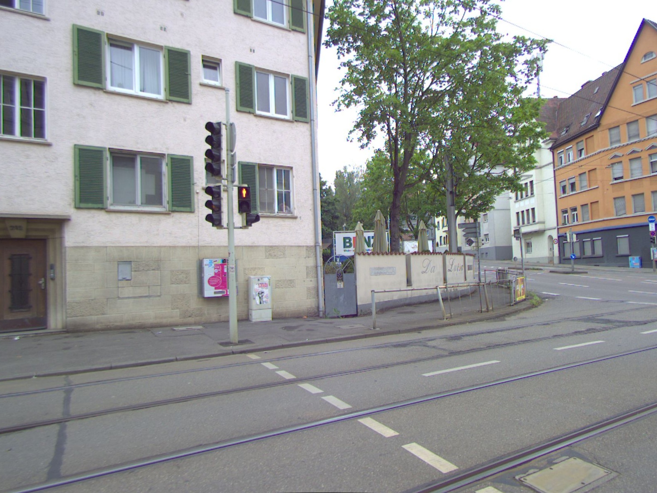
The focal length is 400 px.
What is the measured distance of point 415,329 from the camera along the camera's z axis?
9758mm

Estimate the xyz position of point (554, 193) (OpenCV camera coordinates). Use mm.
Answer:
(26807, -6073, 48101)

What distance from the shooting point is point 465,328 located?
9.49 metres

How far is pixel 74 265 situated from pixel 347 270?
8.97 meters

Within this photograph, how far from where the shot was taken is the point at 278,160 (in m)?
12.7

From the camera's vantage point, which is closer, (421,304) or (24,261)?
(24,261)

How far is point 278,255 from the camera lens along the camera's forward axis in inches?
489

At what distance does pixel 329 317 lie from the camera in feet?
37.9

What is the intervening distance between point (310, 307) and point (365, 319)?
231 cm

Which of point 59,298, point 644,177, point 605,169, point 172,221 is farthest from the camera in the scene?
point 605,169

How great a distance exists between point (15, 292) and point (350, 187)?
192 ft

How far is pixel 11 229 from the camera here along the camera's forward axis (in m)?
9.30

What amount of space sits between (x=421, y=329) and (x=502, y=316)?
10.6 feet

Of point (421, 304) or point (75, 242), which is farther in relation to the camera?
point (421, 304)

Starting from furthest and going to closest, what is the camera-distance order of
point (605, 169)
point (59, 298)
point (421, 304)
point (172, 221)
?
point (605, 169), point (421, 304), point (172, 221), point (59, 298)

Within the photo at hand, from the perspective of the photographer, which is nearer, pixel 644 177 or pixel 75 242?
pixel 75 242

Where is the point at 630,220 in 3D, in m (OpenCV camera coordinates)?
(28.59, -2.37, 38.22)

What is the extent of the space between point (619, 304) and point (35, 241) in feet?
55.0

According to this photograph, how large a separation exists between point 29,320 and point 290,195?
24.5ft

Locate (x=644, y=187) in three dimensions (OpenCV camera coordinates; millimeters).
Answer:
(29057, -5258, 37218)

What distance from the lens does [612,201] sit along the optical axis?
39883 mm

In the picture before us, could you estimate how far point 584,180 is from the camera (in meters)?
42.9

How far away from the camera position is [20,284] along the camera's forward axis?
10936 mm
